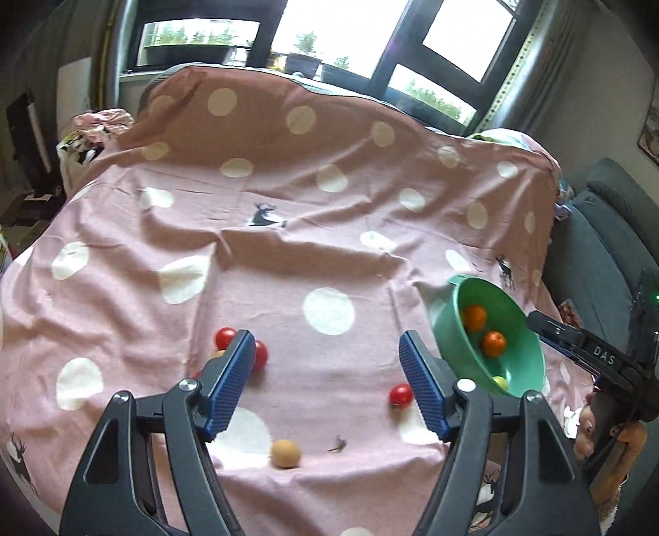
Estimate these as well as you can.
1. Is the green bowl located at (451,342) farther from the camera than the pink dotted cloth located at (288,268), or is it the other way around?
The pink dotted cloth.
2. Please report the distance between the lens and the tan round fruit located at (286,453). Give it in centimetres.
16.9 cm.
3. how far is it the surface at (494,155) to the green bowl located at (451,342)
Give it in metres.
0.631 m.
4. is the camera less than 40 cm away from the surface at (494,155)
No.
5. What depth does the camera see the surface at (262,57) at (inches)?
31.0 in.
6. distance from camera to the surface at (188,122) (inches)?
16.8 in.
